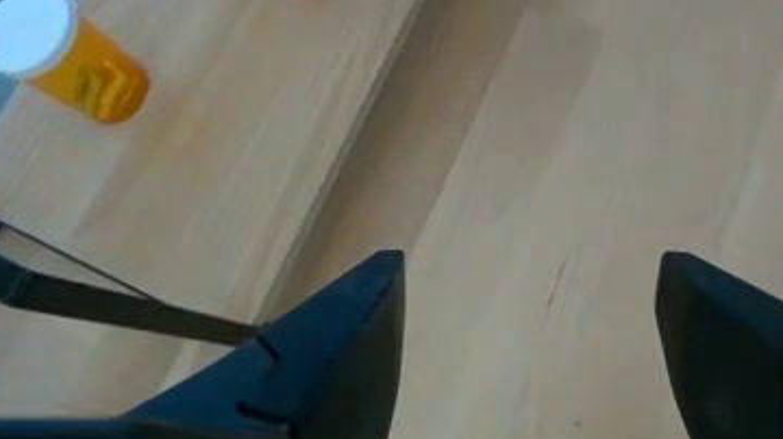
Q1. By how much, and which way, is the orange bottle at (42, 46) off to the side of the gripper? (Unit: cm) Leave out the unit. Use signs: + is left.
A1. 20

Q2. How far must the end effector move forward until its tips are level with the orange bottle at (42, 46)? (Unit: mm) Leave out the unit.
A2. 214

